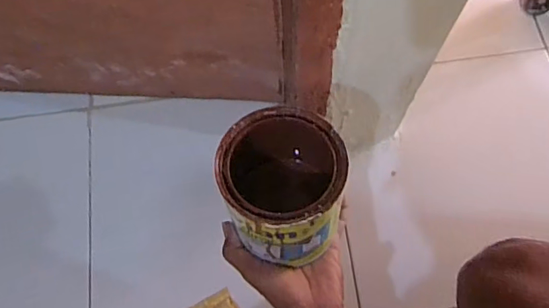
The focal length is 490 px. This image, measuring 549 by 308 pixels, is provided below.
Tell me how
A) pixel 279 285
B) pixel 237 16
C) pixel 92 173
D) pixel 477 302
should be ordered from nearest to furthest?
pixel 477 302 → pixel 279 285 → pixel 237 16 → pixel 92 173

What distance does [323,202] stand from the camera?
0.373 metres

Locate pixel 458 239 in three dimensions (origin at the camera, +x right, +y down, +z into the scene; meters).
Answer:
(0.274, 0.127, 0.727)

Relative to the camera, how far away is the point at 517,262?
0.341 m

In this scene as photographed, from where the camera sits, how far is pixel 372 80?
61.0 cm

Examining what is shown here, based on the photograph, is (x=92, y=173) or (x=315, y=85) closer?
(x=315, y=85)

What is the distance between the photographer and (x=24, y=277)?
0.854 m

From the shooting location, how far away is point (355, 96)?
0.646 m

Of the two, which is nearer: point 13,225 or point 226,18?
point 226,18

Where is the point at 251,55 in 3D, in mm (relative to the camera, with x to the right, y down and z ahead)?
(-32, -136, 672)

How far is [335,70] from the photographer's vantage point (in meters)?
0.575

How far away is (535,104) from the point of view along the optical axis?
80.9cm

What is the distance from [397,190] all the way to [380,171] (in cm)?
4.0

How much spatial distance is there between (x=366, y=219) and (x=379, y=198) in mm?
39

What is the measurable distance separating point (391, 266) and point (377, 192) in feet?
0.371

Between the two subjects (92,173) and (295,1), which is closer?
(295,1)

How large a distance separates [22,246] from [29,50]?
355 mm

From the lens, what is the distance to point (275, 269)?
45.3cm

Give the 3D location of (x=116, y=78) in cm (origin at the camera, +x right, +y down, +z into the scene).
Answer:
(-24.9, -12.0, 77.3)

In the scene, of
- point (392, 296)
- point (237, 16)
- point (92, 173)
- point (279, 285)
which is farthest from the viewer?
point (92, 173)

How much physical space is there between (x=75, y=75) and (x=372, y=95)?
0.455 m

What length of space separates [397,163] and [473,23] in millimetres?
296

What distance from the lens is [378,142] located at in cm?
79.3
